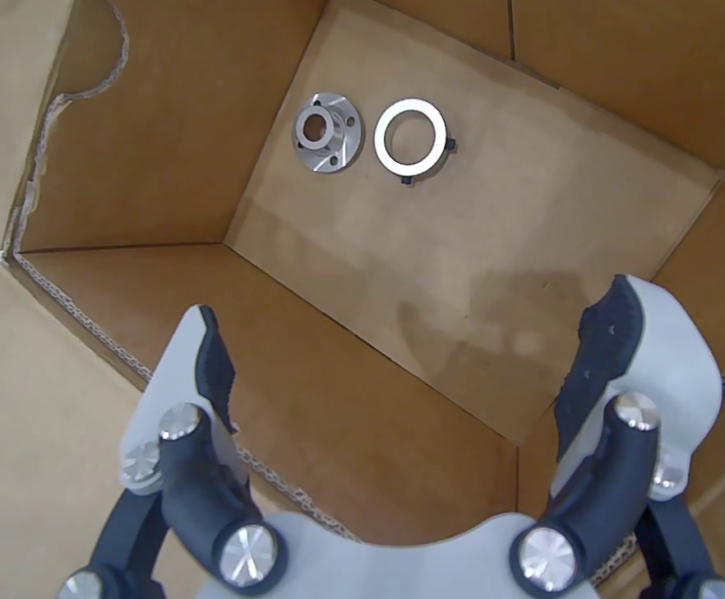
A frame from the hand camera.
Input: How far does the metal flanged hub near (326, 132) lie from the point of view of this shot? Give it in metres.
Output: 0.275
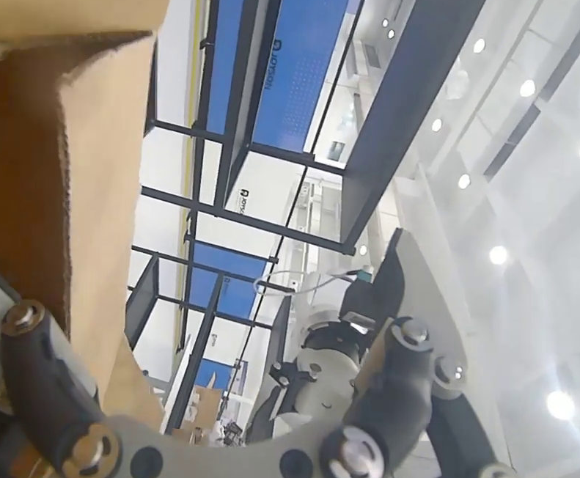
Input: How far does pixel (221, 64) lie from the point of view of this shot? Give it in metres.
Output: 2.818
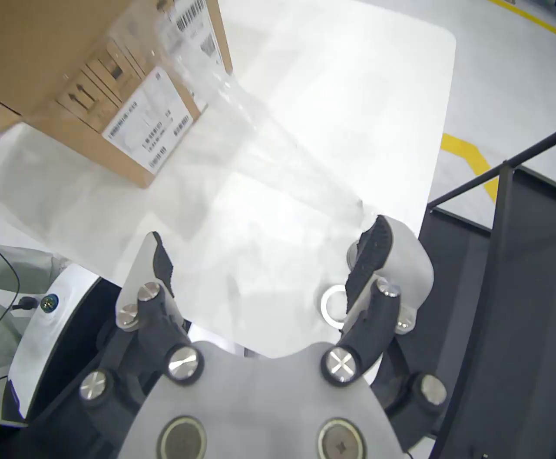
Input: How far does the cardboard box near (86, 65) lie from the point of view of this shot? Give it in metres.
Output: 0.156
